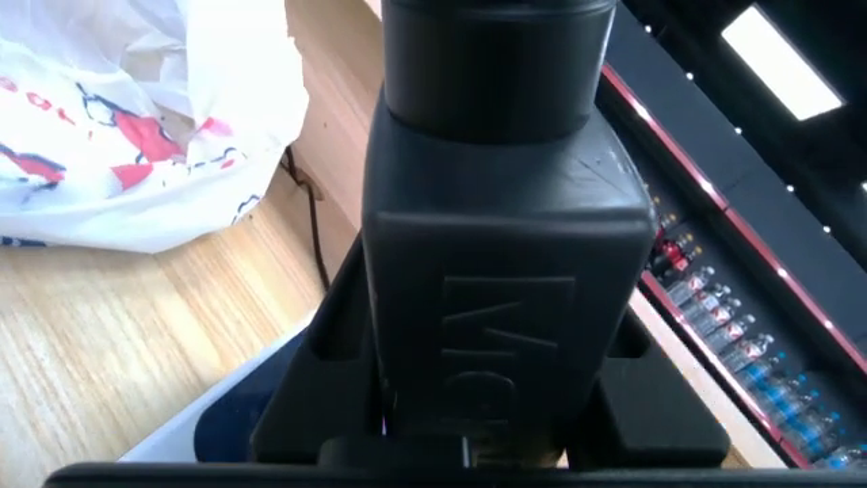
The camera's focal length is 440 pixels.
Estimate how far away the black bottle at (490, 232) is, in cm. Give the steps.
Physical size ≈ 3.6 cm
Edges: (362, 232), (654, 232)
Size in pixels = 654 − 362 = 292 px
Distance from the camera = focal length × physical size / size in pixels = 440 × 3.6 / 292 = 5.4 cm
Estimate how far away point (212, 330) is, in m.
0.212
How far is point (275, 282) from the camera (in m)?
0.285
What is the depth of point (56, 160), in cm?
20.3
